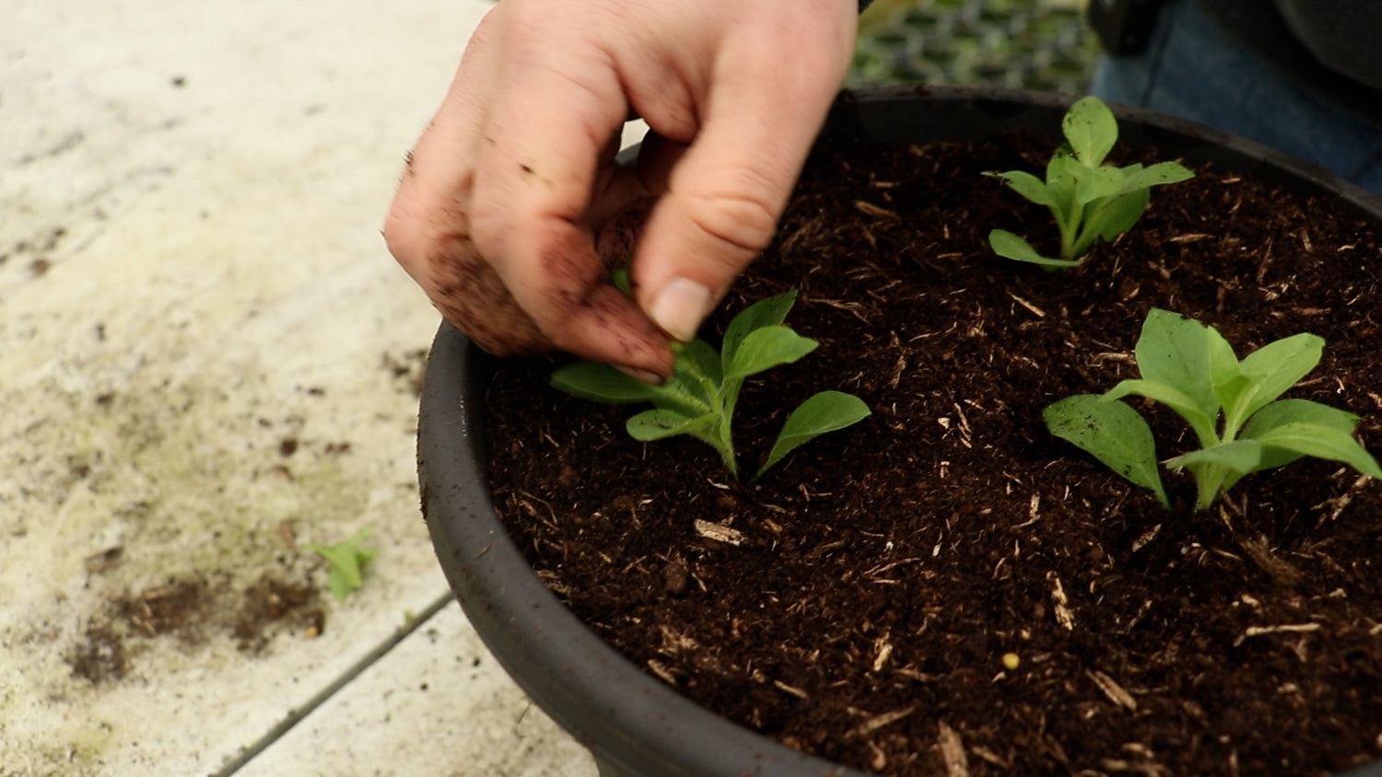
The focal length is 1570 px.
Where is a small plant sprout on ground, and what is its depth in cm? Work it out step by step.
Location: (720, 386)
Opposite edges: (557, 388), (856, 396)
Size in the image = sqrt((856 - 557)**2 + (396 - 388)**2) = 299 px
Real size ~ 6.9 cm
Depth = focal length * real size / size in the image = 1570 * 6.9 / 299 = 36.2 cm
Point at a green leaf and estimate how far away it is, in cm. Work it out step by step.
Location: (1294, 417)
Opposite edges: (1241, 437), (1356, 415)
Size in the image = sqrt((1356 - 1241)**2 + (437 - 415)**2) = 117 px
Real size ~ 2.5 cm
Depth = focal length * real size / size in the image = 1570 * 2.5 / 117 = 33.5 cm
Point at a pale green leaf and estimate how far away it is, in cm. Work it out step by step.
Location: (1108, 437)
Opposite edges: (1058, 401), (1169, 500)
Size in the image = sqrt((1169 - 1058)**2 + (500 - 401)**2) = 149 px
Real size ~ 3.4 cm
Depth = focal length * real size / size in the image = 1570 * 3.4 / 149 = 35.8 cm
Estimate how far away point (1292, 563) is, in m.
0.338
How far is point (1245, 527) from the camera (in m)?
0.345
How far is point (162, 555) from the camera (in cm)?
48.9
